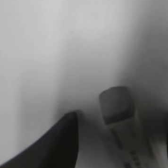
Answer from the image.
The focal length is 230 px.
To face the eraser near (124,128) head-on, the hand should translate 0.001 metres right and 0.005 metres up.
